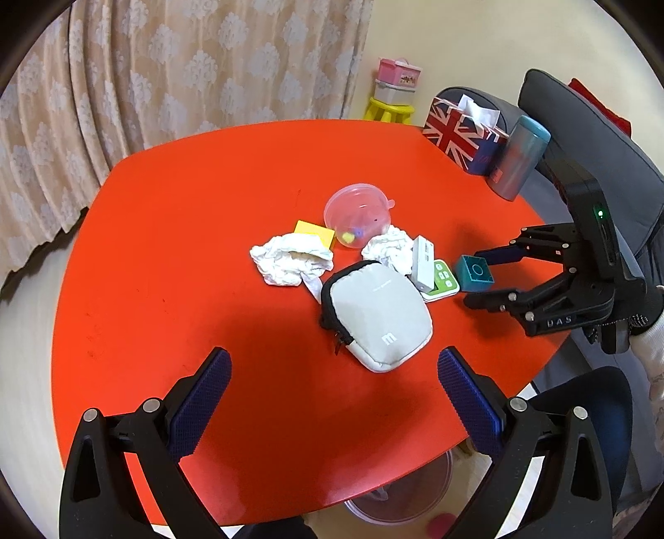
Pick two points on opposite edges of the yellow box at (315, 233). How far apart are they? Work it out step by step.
Actual span ≈ 3.1 cm
Opposite edges: (296, 226), (332, 240)
Span in pixels = √((332 - 296)² + (240 - 226)²) = 39 px
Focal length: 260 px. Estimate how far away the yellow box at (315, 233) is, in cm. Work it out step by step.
Distance from the camera = focal length × actual span / span in pixels = 260 × 3.1 / 39 = 20.7 cm
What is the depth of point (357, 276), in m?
0.182
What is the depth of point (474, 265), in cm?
22.4
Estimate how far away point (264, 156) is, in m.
0.321
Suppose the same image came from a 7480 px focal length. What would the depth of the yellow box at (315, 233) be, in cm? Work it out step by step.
Distance from the camera = focal length × actual span / span in pixels = 7480 × 3.1 / 39 = 594.6 cm
